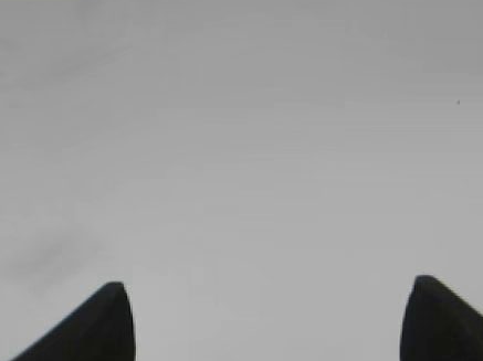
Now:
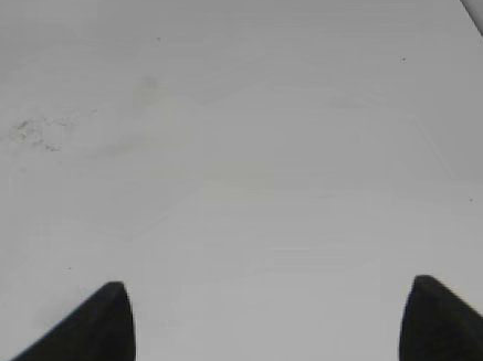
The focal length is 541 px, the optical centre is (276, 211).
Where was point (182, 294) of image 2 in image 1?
[155, 231]
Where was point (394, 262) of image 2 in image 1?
[377, 181]
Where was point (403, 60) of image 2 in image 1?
out of view
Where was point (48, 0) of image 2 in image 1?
out of view
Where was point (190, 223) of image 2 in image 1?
[157, 153]
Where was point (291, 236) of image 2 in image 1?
[267, 161]
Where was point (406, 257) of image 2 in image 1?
[390, 176]
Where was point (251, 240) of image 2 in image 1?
[224, 167]
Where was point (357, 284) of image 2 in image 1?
[340, 208]
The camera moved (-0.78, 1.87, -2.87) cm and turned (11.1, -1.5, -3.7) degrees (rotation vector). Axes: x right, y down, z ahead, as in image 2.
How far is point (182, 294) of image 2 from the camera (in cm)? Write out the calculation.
In image 1: (155, 231)
Lens distortion: small
Without the rotation = (155, 231) rotated by (-11.1, 1.5, 3.7) degrees = (163, 330)
Disparity in y = 330 - 294 = 36 px
Pixels from centre = 330 - 211 = 119 px
Depth = (focal length × move down - pixels from centre × move ahead) / disparity = (541 × 1.87 - 119 × (-2.87)) / 36 = (1011.67 - (-341.53)) / 36 = 1353.2 / 36 = 37.6 cm
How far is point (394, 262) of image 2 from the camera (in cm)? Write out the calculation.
In image 1: (377, 181)
Lens distortion: small
Without the rotation = (377, 181) rotated by (-11.1, 1.5, 3.7) degrees = (391, 294)
Disparity in y = 294 - 262 = 32 px
Pixels from centre = 294 - 211 = 83 px
Depth = (focal length × move down - pixels from centre × move ahead) / disparity = (541 × 1.87 - 83 × (-2.87)) / 32 = (1011.67 - (-238.21)) / 32 = 1249.88 / 32 = 39.1 cm
